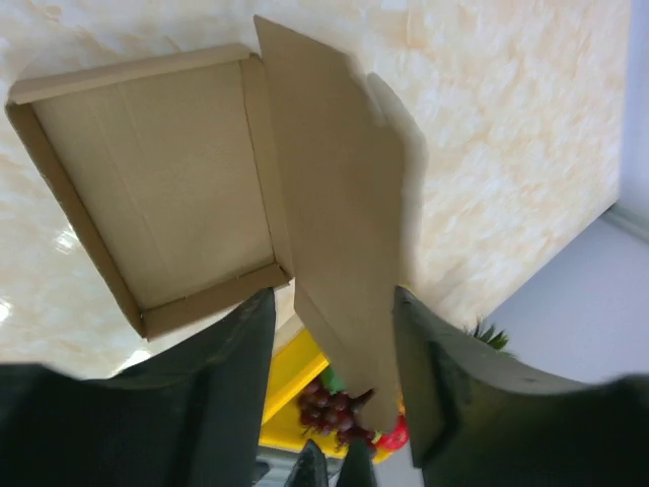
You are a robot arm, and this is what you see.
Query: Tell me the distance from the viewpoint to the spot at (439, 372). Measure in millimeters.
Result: approx. 78 millimeters
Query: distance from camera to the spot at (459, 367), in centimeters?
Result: approx. 7.4 centimeters
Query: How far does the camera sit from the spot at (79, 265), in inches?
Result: approx. 11.8 inches
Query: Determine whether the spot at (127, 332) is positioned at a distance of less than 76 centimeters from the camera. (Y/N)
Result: Y
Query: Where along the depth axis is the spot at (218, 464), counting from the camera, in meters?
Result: approx. 0.077 meters
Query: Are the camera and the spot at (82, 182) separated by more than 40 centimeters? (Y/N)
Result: N
